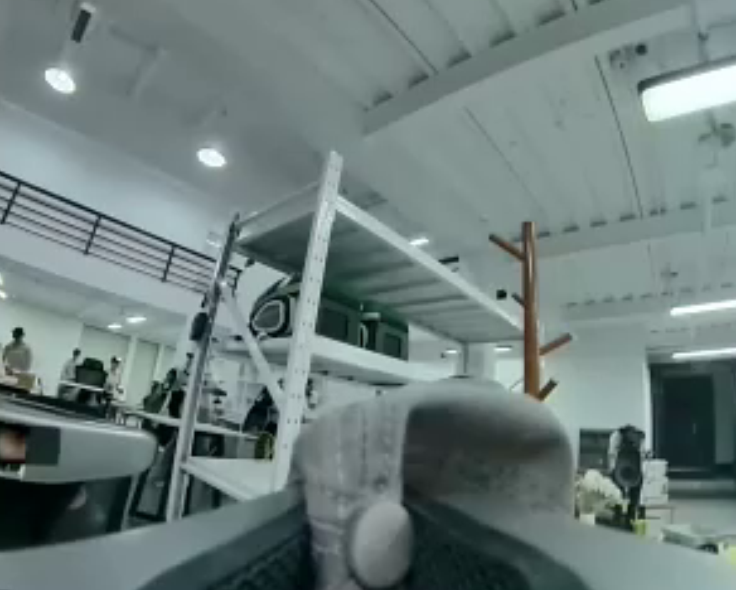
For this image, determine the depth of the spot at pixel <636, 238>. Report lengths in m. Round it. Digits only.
2.56

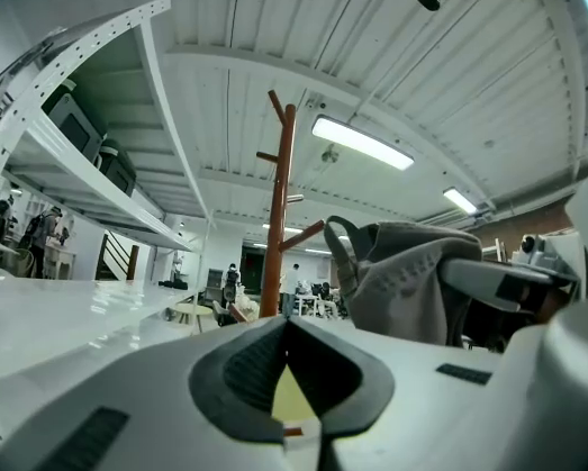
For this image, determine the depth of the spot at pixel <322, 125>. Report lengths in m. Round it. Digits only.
1.29

